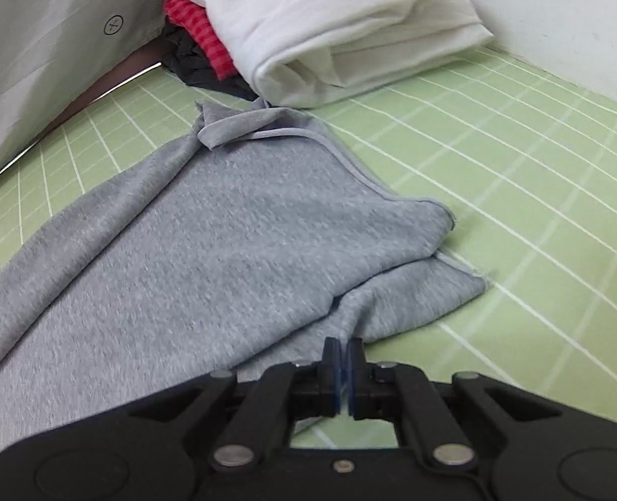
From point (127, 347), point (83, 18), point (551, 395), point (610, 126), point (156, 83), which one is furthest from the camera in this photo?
point (156, 83)

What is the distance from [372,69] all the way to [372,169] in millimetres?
118

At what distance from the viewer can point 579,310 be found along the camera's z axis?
155 mm

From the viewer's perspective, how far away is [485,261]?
18.5 centimetres

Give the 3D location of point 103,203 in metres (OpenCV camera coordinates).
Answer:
(-0.153, -0.035, 0.248)

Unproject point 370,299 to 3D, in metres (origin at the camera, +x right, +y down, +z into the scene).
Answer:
(0.029, 0.023, 0.171)

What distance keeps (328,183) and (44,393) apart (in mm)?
220

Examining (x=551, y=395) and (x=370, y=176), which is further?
(x=370, y=176)

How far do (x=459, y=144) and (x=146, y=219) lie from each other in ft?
0.73

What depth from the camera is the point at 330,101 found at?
298 millimetres

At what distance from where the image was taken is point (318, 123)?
0.27m

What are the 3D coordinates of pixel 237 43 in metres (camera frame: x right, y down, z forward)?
(-0.061, -0.168, 0.268)

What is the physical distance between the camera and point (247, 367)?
0.506 ft

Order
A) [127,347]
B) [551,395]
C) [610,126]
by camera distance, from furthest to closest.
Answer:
[610,126] > [127,347] > [551,395]

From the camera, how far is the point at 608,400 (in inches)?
4.86

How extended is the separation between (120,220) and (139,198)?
0.02m

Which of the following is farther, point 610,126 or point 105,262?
point 610,126

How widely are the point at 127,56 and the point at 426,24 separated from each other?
14.71 inches

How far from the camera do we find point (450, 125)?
0.26 meters

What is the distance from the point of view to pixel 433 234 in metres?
0.19

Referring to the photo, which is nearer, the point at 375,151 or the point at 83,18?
the point at 375,151

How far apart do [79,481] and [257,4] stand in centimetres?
33.8

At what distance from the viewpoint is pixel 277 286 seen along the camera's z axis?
19.0cm
